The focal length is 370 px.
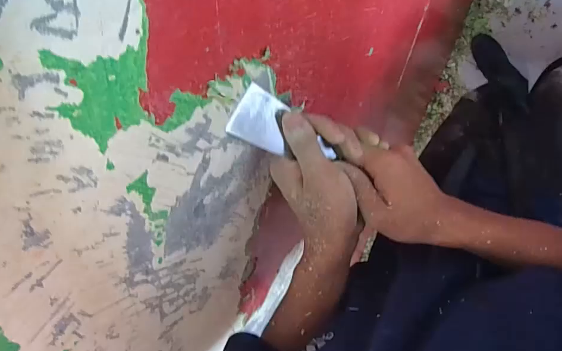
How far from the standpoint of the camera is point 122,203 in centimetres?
20.2

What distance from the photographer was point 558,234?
277 mm

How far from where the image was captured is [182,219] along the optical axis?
0.891ft

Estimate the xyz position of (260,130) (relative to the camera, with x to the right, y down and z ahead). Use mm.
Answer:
(-16, -34, 282)

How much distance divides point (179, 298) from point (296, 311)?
0.394 ft

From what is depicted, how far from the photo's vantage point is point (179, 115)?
0.215 metres

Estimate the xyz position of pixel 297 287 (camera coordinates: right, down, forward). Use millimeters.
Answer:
(14, 105, 335)

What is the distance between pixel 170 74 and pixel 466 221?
262 mm

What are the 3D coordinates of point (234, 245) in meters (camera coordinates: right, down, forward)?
(-0.050, 0.072, 0.376)

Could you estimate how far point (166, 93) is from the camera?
196mm

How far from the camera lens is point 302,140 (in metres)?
0.279

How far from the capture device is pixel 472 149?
0.477m

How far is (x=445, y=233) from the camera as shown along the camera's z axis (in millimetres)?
288

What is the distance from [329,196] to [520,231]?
186 mm

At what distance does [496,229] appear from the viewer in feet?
0.939
